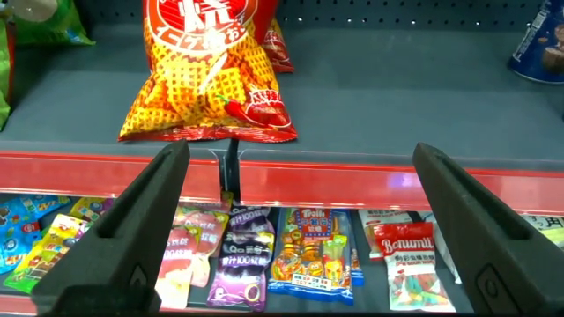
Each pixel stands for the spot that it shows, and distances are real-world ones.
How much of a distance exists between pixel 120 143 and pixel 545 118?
0.422 m

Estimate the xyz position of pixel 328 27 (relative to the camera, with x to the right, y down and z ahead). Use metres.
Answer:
(0.076, -0.216, 0.462)

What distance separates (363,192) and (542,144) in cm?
18.4

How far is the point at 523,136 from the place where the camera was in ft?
0.912

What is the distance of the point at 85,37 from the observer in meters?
0.407

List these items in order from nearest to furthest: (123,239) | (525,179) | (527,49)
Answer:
(123,239) < (525,179) < (527,49)

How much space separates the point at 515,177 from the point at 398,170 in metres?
0.100

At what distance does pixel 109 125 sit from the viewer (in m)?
0.280

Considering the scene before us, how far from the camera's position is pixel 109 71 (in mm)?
351

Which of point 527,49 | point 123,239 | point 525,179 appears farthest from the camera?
point 527,49

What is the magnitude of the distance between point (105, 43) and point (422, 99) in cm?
42.5

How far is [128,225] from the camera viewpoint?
78 millimetres

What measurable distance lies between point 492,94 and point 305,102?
21.6 cm

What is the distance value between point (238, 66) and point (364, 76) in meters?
0.188

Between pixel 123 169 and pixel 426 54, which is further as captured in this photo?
pixel 426 54

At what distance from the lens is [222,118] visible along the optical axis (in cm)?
24.0

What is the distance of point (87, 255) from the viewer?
0.224 feet

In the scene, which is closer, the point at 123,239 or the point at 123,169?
the point at 123,239

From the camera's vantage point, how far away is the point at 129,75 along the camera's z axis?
0.343m

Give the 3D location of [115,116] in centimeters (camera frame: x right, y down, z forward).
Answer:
(-16.5, -4.6, 28.8)

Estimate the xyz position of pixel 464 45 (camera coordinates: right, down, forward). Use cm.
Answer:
(26.9, -17.1, 41.9)

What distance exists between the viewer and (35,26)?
1.248ft
